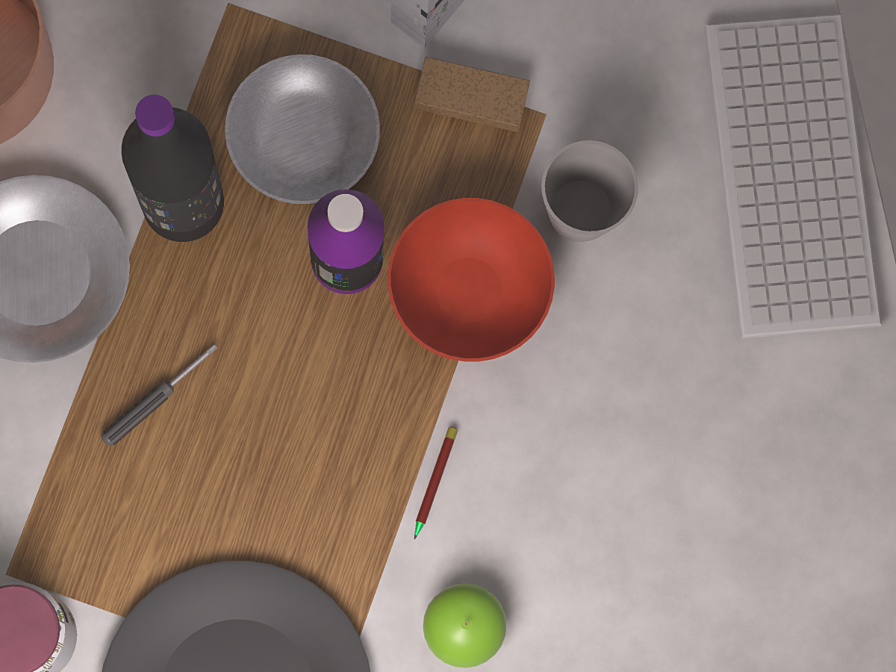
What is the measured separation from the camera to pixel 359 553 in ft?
6.842

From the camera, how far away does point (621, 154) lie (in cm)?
207.2

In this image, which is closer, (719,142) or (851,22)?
(719,142)

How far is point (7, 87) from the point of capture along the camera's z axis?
214.9 centimetres

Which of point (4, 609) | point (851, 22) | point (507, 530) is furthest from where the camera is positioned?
point (851, 22)

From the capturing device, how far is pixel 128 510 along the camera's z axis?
2085 millimetres

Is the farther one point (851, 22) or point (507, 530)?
point (851, 22)

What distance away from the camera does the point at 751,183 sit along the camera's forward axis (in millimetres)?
2144

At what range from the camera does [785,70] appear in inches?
85.25

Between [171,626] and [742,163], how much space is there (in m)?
0.674

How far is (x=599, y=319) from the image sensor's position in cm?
213.3

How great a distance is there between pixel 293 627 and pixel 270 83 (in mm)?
503

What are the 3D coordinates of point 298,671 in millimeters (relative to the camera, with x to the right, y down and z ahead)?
(-134, 300, 2061)

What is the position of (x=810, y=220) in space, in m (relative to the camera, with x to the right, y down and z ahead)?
(0.337, -0.107, 2.143)

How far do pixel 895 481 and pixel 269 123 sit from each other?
0.666 m

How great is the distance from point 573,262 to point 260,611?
0.431m

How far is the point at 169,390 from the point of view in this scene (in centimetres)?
209.2
